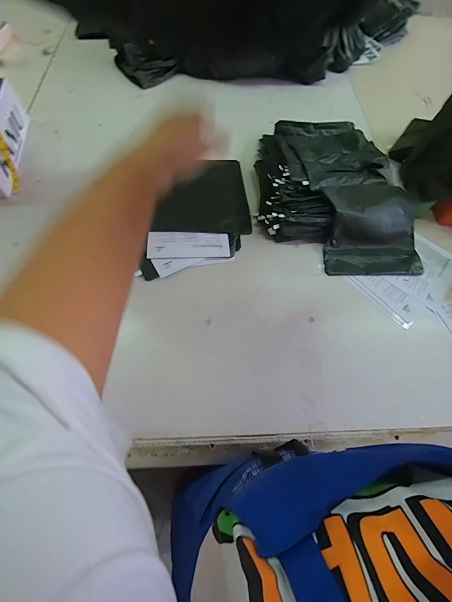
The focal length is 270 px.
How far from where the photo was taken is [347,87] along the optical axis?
1059 mm

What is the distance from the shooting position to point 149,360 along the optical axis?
553 millimetres

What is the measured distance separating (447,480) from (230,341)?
455 millimetres

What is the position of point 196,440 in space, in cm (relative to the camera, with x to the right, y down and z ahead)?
(-5.8, 27.0, 51.6)

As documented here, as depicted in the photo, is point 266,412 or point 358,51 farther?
point 358,51

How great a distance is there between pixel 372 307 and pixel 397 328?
0.076m

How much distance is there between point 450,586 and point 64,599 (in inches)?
7.41

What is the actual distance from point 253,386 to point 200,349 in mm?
144

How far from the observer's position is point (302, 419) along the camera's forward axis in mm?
556

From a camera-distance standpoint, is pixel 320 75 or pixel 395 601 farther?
pixel 320 75

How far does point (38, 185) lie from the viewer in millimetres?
770

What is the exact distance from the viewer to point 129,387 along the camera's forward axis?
0.532 metres

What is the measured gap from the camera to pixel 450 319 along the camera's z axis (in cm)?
68.4

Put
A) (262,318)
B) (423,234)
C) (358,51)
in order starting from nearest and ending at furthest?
(262,318)
(423,234)
(358,51)

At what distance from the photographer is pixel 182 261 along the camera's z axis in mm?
674

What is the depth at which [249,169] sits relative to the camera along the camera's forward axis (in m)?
0.843

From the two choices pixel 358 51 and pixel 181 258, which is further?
pixel 358 51

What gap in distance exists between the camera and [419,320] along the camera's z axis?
0.678m

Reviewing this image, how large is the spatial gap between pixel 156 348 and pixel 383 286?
23.39 inches

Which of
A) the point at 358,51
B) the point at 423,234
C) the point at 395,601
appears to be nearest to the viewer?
the point at 395,601

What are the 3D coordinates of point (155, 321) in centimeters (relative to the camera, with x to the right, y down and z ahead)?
(-15.7, 4.6, 59.0)

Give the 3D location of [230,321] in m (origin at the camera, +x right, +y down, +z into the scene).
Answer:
(0.011, 0.049, 0.631)

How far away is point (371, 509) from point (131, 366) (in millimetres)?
457
